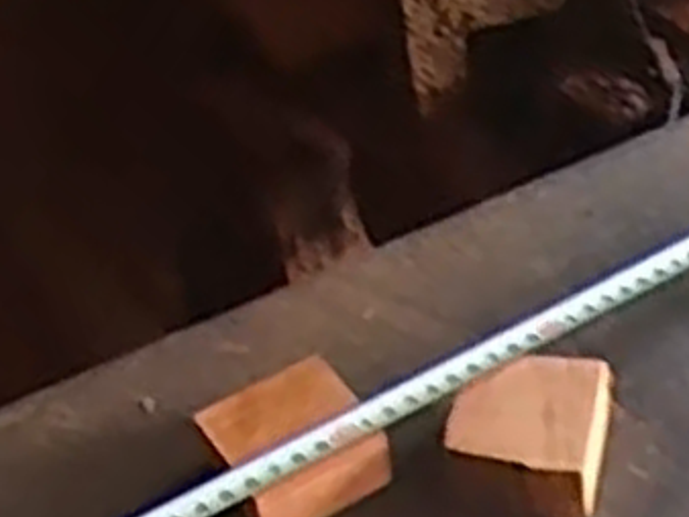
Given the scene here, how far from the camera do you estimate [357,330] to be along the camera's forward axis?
0.634 metres

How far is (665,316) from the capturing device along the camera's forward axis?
0.608 metres

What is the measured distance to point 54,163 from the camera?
1.573 meters

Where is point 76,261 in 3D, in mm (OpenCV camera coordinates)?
(-293, 3, 1621)

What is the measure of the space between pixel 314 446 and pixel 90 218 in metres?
1.113

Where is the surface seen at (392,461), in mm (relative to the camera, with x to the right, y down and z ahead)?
(19, 79, 567)

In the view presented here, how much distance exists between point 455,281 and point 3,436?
0.207 metres

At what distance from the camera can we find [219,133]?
5.343 ft

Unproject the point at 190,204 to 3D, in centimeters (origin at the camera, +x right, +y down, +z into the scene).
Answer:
(-17.1, -6.1, 163.7)

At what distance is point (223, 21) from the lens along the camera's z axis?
1.554 m

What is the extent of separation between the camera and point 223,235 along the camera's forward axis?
1660 mm

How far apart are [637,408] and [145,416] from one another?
0.208 m

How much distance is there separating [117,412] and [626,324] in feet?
0.718

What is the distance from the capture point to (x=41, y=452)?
23.96 inches

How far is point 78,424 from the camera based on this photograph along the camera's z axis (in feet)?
2.031

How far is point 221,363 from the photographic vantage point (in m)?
0.634

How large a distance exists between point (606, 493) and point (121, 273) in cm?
115.2
